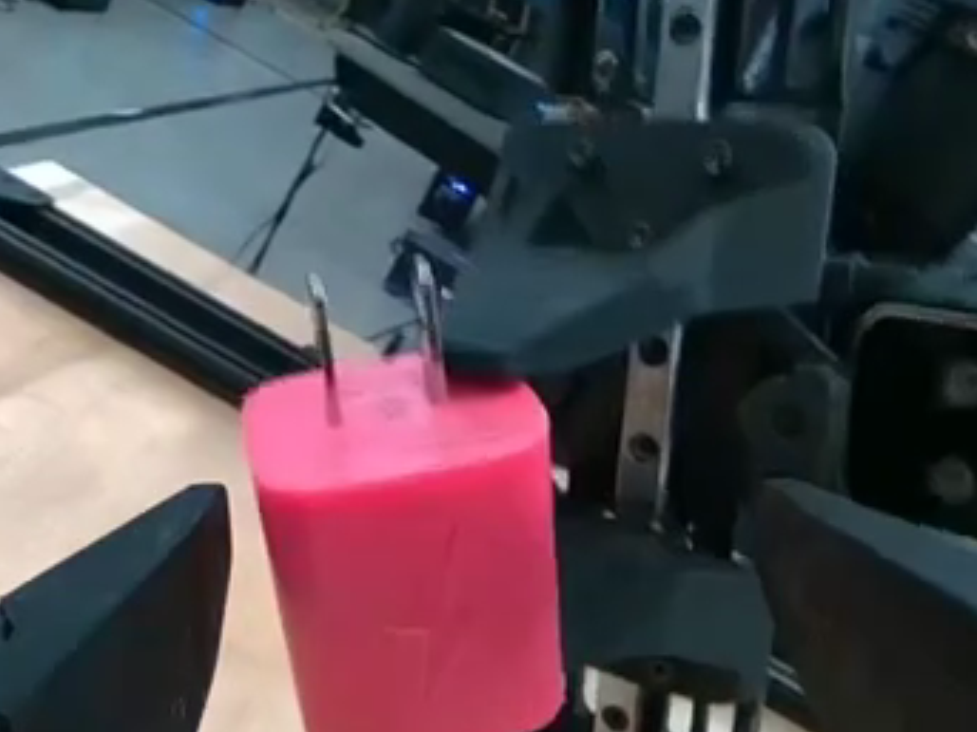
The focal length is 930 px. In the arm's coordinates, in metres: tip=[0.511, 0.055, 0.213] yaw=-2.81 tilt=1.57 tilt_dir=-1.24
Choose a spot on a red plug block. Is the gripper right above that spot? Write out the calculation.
Red plug block: pixel (403, 553)
Going straight down, the gripper lands at: (488, 512)
Error right in the picture ≈ -0.009 m
Error up in the picture ≈ -0.011 m
Picture right, in the arm's axes = (cos(yaw), sin(yaw)) = (cos(-2.81), sin(-2.81)) = (-0.946, -0.326)
Picture up, in the arm's axes = (-sin(yaw), cos(yaw)) = (0.326, -0.946)
Move = error right × picture right + error up × picture up = -0.009 × (-0.946, -0.326) + (-0.011) × (0.326, -0.946) = (0.005, 0.013) m
Goal = tip + move = (0.511, 0.055) + (0.005, 0.013) = (0.516, 0.068) m
Distance to move = √(0.005² + 0.013²) = 0.014 m
Lined up (within 0.02 m)? 0.014 < 0.02, so yes
